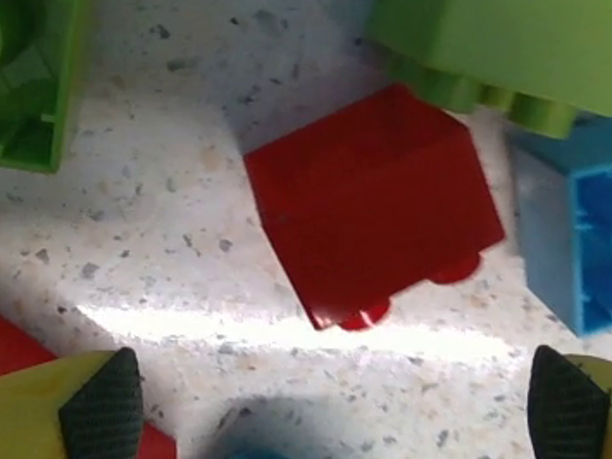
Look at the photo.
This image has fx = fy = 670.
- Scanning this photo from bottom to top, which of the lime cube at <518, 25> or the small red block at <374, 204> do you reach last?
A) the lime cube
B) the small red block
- A
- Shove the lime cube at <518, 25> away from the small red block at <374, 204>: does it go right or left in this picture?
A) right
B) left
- A
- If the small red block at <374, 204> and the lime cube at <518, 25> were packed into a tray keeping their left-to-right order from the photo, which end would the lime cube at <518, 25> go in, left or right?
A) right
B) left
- A
